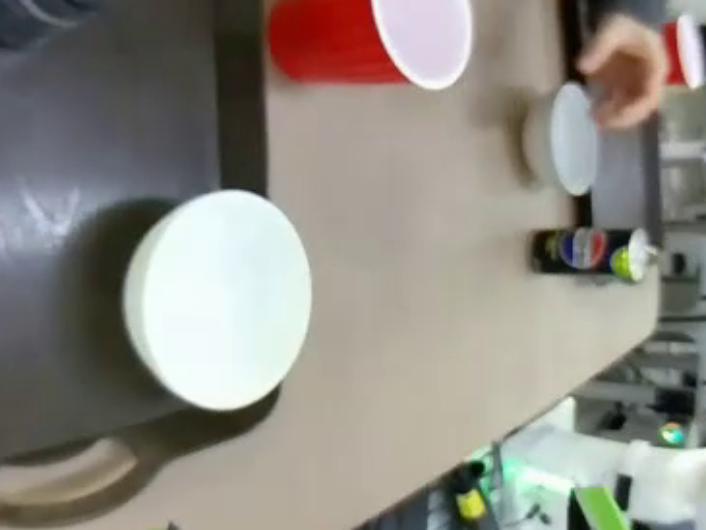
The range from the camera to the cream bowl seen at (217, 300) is 36.3 cm.
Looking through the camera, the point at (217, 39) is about 40.3 cm away.
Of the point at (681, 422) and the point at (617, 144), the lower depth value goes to the point at (617, 144).
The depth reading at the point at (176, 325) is 34.0 cm.
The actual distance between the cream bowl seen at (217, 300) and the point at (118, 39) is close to 15.3 cm.
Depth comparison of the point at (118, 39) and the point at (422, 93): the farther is the point at (422, 93).
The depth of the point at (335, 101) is 49.1 cm.
